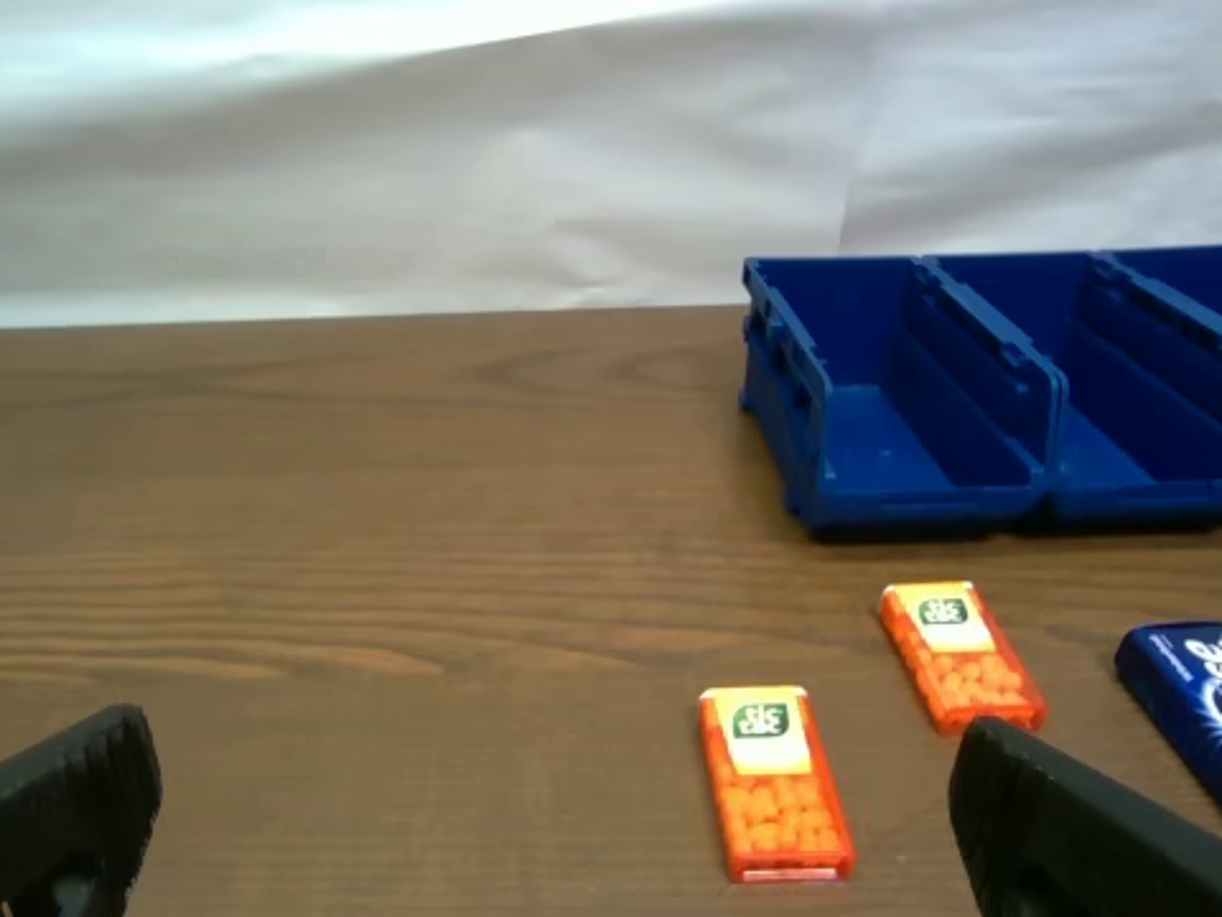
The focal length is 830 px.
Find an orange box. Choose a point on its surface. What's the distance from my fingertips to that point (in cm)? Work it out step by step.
Where the fingertips would meet: at (539, 766), depth ≈ 9.6 cm
Orange box: at (785, 826), depth ≈ 25.1 cm
Ahead = object depth - fingertip depth = 25.1 - 9.6 = 15.5 cm
Right of the fingertips ≈ 7.6 cm
Down from the fingertips ≈ 7.6 cm
Distance = sqrt(ahead^2 + right^2 + down^2) = sqrt(15.5^2 + 7.6^2 + 7.6^2) = 18.9 cm
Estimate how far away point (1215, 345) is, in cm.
36.4
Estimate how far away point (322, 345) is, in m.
0.575
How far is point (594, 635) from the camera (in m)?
0.336
